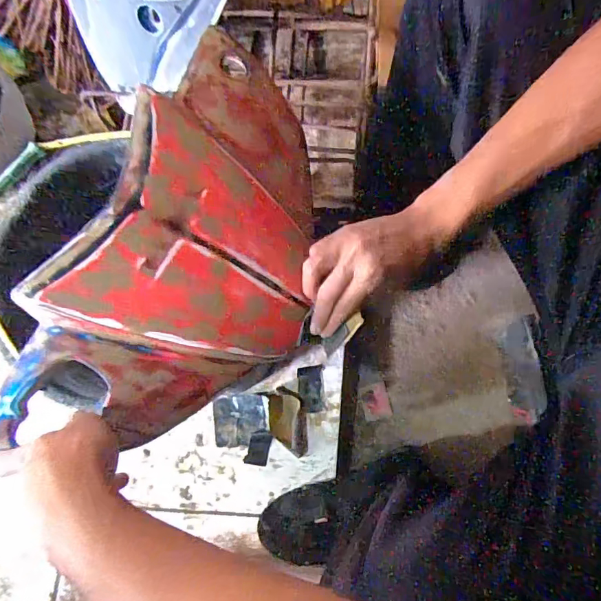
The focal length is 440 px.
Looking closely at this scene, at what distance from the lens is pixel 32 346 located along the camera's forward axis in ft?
1.18

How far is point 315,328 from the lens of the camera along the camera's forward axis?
16.52 inches

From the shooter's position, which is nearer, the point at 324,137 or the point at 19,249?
the point at 19,249

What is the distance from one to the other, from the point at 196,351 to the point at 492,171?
11.33 inches

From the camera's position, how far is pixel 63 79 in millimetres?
913

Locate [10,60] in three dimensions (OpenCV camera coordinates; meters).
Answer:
(-0.484, -0.395, 0.904)

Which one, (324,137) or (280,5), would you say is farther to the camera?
(324,137)

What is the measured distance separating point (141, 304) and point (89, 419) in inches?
3.89

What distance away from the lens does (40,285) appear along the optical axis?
351 mm

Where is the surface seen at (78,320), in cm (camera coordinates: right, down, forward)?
(-16.4, 2.0, 35.9)

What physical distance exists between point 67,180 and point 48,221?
52 mm

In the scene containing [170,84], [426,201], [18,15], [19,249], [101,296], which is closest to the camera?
[101,296]

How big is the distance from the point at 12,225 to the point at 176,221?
286mm

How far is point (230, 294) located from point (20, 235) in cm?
30.6

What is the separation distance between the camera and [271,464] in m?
0.67

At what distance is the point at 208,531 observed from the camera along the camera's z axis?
648mm

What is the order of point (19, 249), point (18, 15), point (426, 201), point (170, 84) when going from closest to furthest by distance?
1. point (426, 201)
2. point (19, 249)
3. point (170, 84)
4. point (18, 15)

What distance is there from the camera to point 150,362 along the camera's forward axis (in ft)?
1.24

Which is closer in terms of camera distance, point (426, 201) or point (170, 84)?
point (426, 201)

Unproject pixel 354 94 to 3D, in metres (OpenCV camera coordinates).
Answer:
(0.101, -0.344, 0.815)

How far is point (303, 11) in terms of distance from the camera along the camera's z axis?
0.67 m

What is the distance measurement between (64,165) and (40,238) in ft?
0.28

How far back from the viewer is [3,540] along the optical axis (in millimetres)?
699
